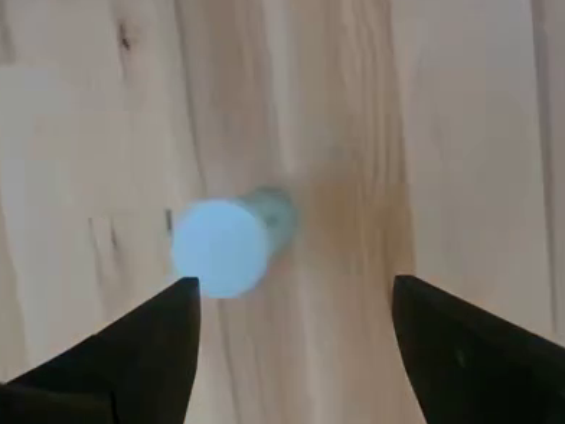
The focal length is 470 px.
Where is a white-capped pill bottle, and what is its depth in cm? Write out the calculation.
Position in the image: (221, 248)
Endpoints: (226, 199), (246, 292)
Size in the image = sqrt((246 - 226)^2 + (292 - 199)^2) = 95 px
Real size: about 2.4 cm
Depth = focal length * real size / size in the image = 470 * 2.4 / 95 = 11.9 cm
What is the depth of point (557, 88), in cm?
14.9
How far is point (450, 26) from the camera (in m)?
0.155
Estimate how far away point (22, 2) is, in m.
0.196
